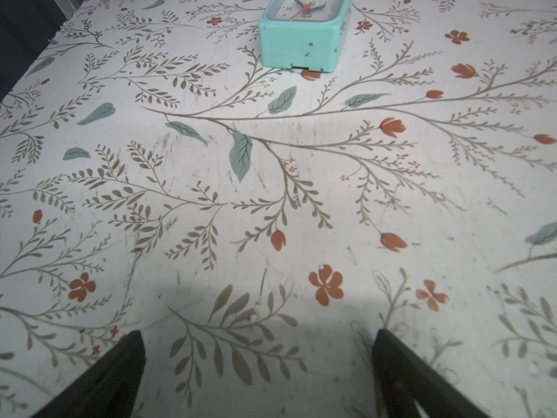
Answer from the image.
depth to the spot at pixel 162,149 - 0.157 m
depth to the spot at pixel 34,117 - 0.179 m
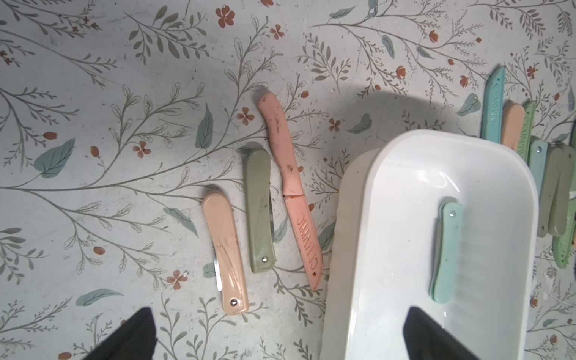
depth to the spot at pixel 220,4 - 0.211 m
depth to the spot at pixel 398,242 - 0.260 m
